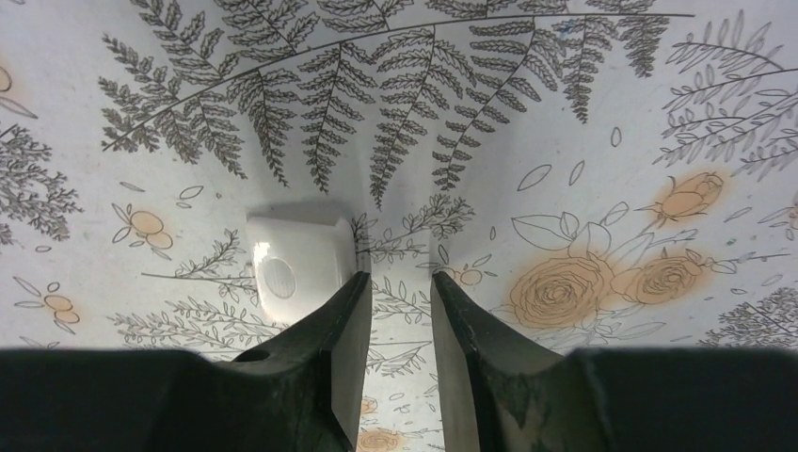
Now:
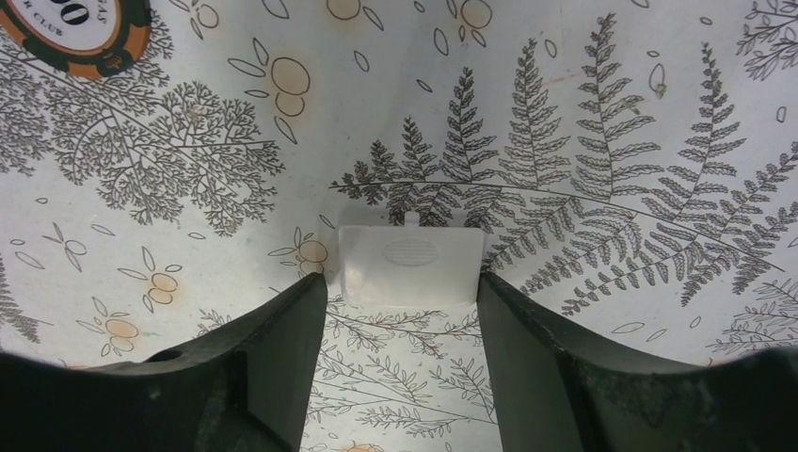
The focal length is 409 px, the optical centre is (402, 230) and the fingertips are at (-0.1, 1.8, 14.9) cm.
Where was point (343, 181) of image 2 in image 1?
[109, 137]
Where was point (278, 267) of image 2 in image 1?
[132, 251]
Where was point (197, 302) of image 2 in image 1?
[99, 311]
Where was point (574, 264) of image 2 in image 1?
[408, 124]
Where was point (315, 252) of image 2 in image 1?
[147, 223]
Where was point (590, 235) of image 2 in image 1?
[400, 81]
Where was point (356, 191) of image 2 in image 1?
[129, 143]
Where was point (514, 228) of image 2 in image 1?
[309, 111]
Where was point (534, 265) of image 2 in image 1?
[365, 145]
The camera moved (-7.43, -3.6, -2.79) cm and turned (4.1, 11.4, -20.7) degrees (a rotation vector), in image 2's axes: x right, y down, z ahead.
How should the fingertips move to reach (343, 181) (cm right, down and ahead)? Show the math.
In image 1: (109, 137)
Lens distortion: small
Without the rotation = (109, 137) rotated by (-4.1, -11.4, 20.7) degrees = (34, 26)
Parallax in x = 34 − 343 = -309 px
Pixels from centre = 34 − 402 = -368 px
Depth = (focal length × move right − pixels from centre × move ahead) / parallax = (409 × (-7.43) − (-368) × (-2.79)) / (-309) = (-3038.87 − 1026.72) / (-309) = -4065.59 / (-309) = 13.2 cm
Right of the camera = (x − centre x) × depth / focal length = (343 − 402) × 13.2 / 409 = -1.9 cm
Down from the camera = (y − centre y) × depth / focal length = (181 − 230) × 13.2 / 409 = -1.6 cm
From the fingertips = (right, down, depth) − fingertips = (-1.9, -1.6, 13.2) − (-0.1, 1.8, 14.9) = (-1.8, -3.4, -1.7) cm
Between the fingers? no
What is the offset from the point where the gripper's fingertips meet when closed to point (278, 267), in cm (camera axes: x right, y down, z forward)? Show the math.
In image 1: (132, 251)
Lens distortion: small
Without the rotation = (132, 251) rotated by (-4.1, -11.4, 20.7) degrees = (5, 156)
Parallax in x = 5 − 278 = -273 px
Pixels from centre = 5 − 402 = -397 px
Depth = (focal length × move right − pixels from centre × move ahead) / parallax = (409 × (-7.43) − (-397) × (-2.79)) / (-273) = (-3038.87 − 1107.63) / (-273) = -4146.5 / (-273) = 15.2 cm
Right of the camera = (x − centre x) × depth / focal length = (278 − 402) × 15.2 / 409 = -4.6 cm
Down from the camera = (y − centre y) × depth / focal length = (267 − 230) × 15.2 / 409 = 1.4 cm
From the fingertips = (right, down, depth) − fingertips = (-4.6, 1.4, 15.2) − (-0.1, 1.8, 14.9) = (-4.5, -0.4, 0.3) cm
Between the fingers? maybe
